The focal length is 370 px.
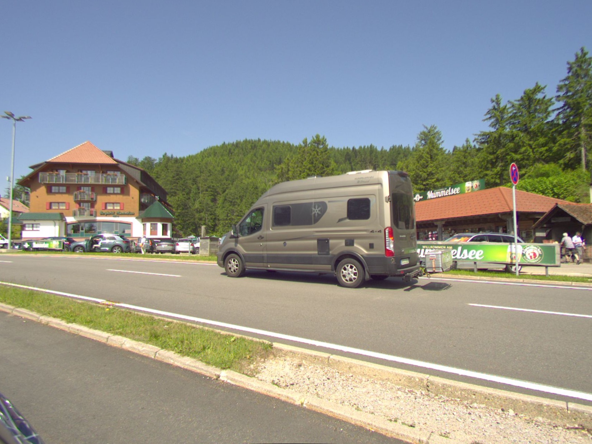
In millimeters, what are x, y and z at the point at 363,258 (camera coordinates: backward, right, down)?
(-8319, 1527, 792)

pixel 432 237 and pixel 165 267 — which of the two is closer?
pixel 432 237

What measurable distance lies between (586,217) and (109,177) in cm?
6773

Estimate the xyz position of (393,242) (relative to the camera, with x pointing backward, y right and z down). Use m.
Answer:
(-7.99, 2.10, 0.43)

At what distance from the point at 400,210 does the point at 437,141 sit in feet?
222

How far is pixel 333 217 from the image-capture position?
29.0ft

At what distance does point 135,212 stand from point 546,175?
63.7 meters

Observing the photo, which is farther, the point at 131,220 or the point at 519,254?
the point at 131,220

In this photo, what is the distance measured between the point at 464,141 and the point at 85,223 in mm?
76220

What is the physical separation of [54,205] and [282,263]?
7159 cm

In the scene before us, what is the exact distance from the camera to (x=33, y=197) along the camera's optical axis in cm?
6548

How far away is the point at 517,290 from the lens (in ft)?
26.3

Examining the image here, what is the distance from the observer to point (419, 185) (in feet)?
25.6

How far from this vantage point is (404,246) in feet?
25.7

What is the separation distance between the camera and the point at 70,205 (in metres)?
66.5

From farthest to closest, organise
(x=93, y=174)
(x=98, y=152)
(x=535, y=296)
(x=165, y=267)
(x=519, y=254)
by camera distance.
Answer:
(x=93, y=174) → (x=98, y=152) → (x=165, y=267) → (x=519, y=254) → (x=535, y=296)

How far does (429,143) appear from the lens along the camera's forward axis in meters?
67.9

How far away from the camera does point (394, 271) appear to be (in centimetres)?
824

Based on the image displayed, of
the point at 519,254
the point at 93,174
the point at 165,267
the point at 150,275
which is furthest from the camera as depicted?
the point at 93,174

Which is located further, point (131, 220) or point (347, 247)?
point (131, 220)

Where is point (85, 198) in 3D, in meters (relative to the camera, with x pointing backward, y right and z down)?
(-65.79, -37.55, -4.14)

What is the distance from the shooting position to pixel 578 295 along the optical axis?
742cm

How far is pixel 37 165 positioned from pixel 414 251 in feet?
253
